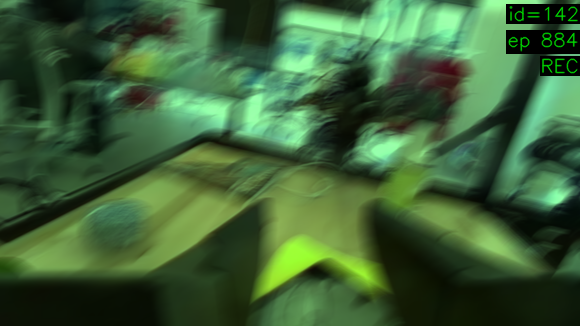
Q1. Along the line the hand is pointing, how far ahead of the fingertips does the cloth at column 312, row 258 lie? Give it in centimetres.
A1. 21.7cm.

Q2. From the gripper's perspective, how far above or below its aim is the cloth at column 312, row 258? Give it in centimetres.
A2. Down by 18.5cm.

